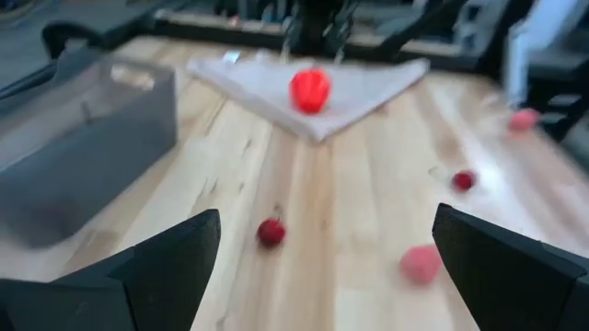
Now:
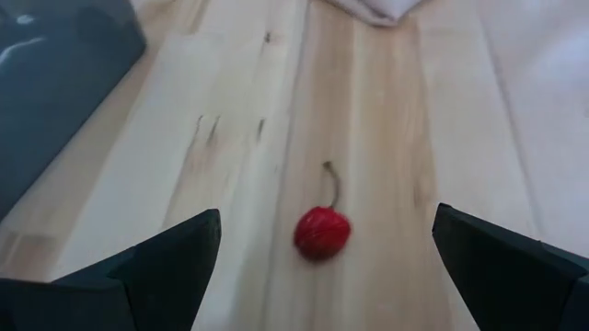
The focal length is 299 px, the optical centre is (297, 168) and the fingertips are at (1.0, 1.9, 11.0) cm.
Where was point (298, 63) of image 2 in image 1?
[264, 158]
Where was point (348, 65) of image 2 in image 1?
[292, 161]
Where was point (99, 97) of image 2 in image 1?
[148, 164]
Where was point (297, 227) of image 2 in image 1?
[259, 229]
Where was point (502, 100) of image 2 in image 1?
[372, 183]
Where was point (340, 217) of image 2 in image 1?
[282, 225]
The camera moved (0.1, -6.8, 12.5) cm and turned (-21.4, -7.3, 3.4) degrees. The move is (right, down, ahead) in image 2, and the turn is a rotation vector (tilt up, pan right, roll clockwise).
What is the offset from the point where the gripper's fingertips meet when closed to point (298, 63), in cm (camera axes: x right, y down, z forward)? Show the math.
Match in image 1: (264, 158)
Lens distortion: small
With the camera's turn undone = (264, 158) rotated by (21.4, 7.3, -3.4) degrees = (297, 41)
Disparity in y = 41 - 63 = -22 px
Pixels from centre = 41 - 168 = -127 px
Depth = (focal length * move down - pixels from centre * move ahead) / disparity = (299 * (-6.8) - (-127) * 12.5) / (-22) = (-2033.2 - (-1587.5)) / (-22) = -445.7 / (-22) = 20.3 cm
Right of the camera = (x - centre x) * depth / focal length = (298 - 297) * 20.3 / 299 = 0.1 cm
Down from the camera = (y - centre y) * depth / focal length = (63 - 168) * 20.3 / 299 = -7.1 cm
From the fingertips = (right, down, depth) - fingertips = (0.1, -7.1, 20.3) - (1.0, 1.9, 11.0) = (-0.9, -9.0, 9.3) cm
Between the fingers? no
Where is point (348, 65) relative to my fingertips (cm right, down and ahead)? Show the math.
Match in image 1: (292, 161)
Lens distortion: small
With the camera's turn undone = (292, 161) rotated by (21.4, 7.3, -3.4) degrees = (328, 41)
Disparity in y = 41 - 65 = -24 px
Pixels from centre = 41 - 168 = -127 px
Depth = (focal length * move down - pixels from centre * move ahead) / disparity = (299 * (-6.8) - (-127) * 12.5) / (-24) = (-2033.2 - (-1587.5)) / (-24) = -445.7 / (-24) = 18.6 cm
Right of the camera = (x - centre x) * depth / focal length = (348 - 297) * 18.6 / 299 = 3.2 cm
Down from the camera = (y - centre y) * depth / focal length = (65 - 168) * 18.6 / 299 = -6.4 cm
From the fingertips = (right, down, depth) - fingertips = (3.2, -6.4, 18.6) - (1.0, 1.9, 11.0) = (2.2, -8.3, 7.6) cm
Between the fingers? no
